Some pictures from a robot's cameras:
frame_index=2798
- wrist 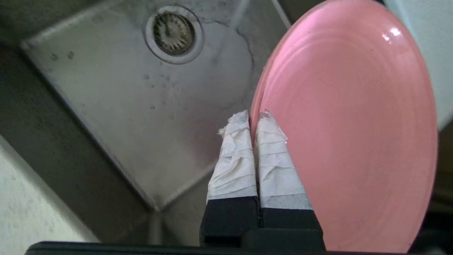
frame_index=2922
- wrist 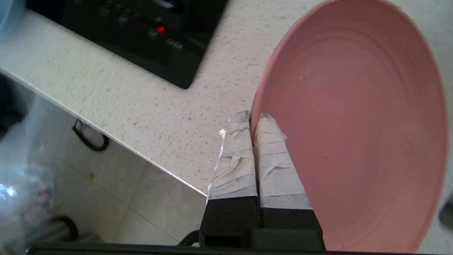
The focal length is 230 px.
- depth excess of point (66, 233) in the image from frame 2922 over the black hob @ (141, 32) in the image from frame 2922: 37 inches
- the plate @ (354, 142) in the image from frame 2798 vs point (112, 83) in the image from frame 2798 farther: point (112, 83) in the image from frame 2798
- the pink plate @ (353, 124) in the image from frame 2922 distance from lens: 7 inches
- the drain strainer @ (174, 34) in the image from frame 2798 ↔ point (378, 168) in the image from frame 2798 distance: 17 inches
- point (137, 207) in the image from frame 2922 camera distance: 46 inches
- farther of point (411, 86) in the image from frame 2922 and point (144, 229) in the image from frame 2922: point (144, 229) in the image from frame 2922
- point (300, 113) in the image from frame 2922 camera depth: 6 inches
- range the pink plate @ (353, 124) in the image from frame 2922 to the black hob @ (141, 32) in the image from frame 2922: 10 inches
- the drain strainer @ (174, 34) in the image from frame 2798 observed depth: 18 inches
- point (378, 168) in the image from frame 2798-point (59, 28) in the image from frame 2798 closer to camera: point (378, 168) in the image from frame 2798
